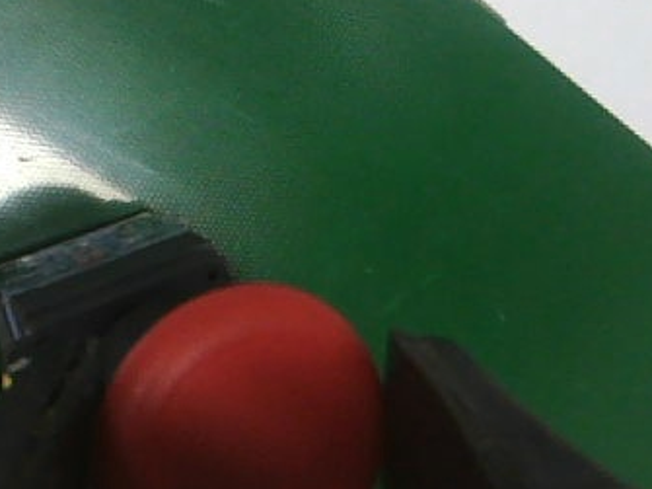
The camera is separated from the point at column 460, row 223 by 21.3 cm.
The point at column 162, row 172 sits 18.3 cm from the camera.
Measured from the camera, the point at column 471, row 127 is 21.1 cm away.
Between the point at column 108, row 384 and the point at column 617, row 343, the one closer to the camera is the point at column 108, row 384.
The point at column 24, row 55 is at a depth of 16.9 cm.
